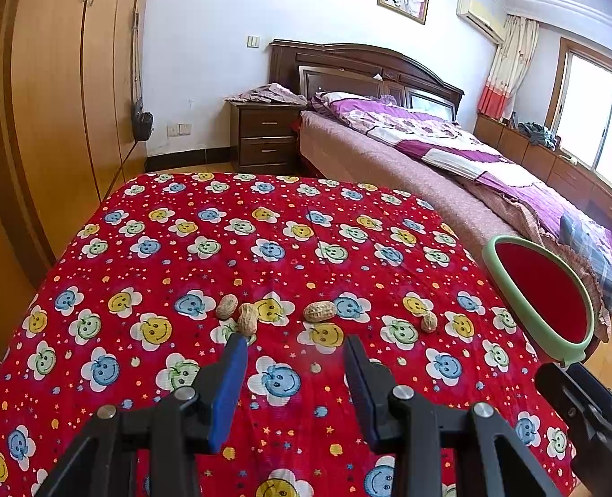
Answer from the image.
Q1. Estimate the camera's range to the red smiley-flower tablecloth at (167, 260).
A1. 10.7 in

Q2. Tell me the distance from the viewpoint to the spot at (291, 233).
A2. 13.4 in

Q3. Which is further off, the spot at (512, 250) or the spot at (316, 474)?
A3. the spot at (512, 250)

Q4. Where along the depth axis is the spot at (377, 191), counting from the camera?
A4. 19.2 in

Q5. the spot at (197, 208) further from lens than the spot at (350, 459)
A5. yes

Q6. Depth reading at the spot at (434, 189)?
A6. 35.1 in

Q7. The spot at (350, 459) is how far from the red smiley-flower tablecloth at (167, 260)?
A7. 10.1 in

